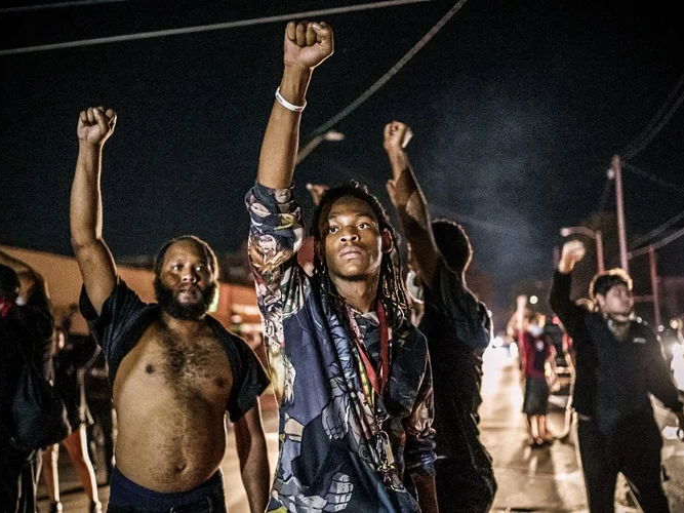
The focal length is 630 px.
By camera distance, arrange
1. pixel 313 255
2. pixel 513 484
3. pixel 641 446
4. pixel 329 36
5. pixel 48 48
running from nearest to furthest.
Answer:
pixel 329 36 → pixel 313 255 → pixel 641 446 → pixel 513 484 → pixel 48 48

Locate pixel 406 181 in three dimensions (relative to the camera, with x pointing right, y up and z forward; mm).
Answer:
(354, 413, 3463)

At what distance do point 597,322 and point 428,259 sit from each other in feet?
7.51

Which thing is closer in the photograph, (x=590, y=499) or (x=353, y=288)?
(x=353, y=288)

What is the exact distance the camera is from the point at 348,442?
203 centimetres

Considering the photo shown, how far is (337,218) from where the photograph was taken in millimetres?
2324

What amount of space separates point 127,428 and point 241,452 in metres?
0.60

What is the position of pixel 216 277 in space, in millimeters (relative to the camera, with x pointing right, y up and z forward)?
(-713, -120, 3614)

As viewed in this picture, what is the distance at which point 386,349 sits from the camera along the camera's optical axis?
7.46 ft

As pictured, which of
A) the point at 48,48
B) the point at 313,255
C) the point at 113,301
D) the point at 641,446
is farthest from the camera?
the point at 48,48

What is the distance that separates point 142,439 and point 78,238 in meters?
1.02

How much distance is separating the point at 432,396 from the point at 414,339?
24 centimetres

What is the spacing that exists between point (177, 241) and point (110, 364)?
75 centimetres

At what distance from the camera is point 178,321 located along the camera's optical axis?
11.0ft

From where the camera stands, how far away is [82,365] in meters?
7.38

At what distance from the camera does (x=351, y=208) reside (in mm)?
2357

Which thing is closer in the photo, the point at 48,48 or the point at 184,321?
the point at 184,321

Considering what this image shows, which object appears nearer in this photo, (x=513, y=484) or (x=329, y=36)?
(x=329, y=36)

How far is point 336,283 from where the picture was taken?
7.61ft

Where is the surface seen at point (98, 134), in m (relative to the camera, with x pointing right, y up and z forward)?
(-1.14, 0.57, 2.98)

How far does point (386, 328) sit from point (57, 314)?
18.0m

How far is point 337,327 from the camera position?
7.16ft

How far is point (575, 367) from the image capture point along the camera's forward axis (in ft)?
16.3
